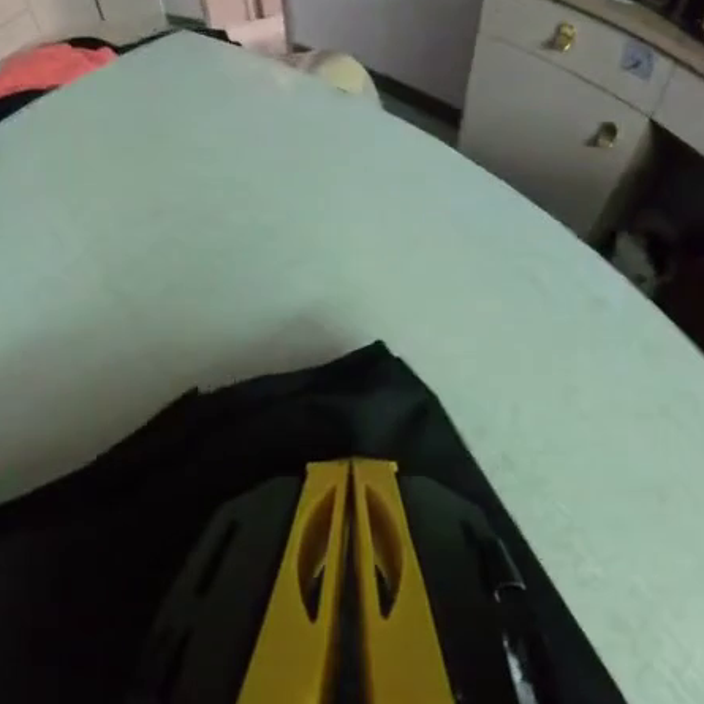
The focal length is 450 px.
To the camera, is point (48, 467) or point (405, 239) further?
point (405, 239)

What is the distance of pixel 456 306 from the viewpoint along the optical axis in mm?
295

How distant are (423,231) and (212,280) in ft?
0.509

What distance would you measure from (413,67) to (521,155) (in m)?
1.189

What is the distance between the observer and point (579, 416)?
0.253m

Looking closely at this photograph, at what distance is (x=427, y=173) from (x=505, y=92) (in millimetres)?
997

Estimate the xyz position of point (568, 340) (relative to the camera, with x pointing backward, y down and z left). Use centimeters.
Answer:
(-28.4, -1.3, -14.4)

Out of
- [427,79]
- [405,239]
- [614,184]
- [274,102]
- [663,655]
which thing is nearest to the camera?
[663,655]

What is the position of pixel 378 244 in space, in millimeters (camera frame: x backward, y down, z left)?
(-325, -78, -19)

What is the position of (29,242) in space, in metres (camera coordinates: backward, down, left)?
(-0.345, -0.113, 0.284)

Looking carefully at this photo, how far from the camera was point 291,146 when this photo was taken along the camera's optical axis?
0.399m

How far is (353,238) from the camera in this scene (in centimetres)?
32.7

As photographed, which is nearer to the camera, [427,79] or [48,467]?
[48,467]

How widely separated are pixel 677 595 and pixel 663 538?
3.6 centimetres

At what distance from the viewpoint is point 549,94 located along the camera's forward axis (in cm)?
102.1

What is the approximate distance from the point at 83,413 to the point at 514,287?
0.295 metres

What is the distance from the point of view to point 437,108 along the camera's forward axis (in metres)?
2.052

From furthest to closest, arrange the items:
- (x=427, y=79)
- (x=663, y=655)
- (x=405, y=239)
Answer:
(x=427, y=79) → (x=405, y=239) → (x=663, y=655)

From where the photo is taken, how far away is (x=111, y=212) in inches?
13.96

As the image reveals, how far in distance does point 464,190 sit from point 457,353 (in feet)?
0.551

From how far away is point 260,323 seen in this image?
0.919 feet

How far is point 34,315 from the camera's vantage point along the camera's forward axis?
0.292 metres

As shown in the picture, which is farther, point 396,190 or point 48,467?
point 396,190
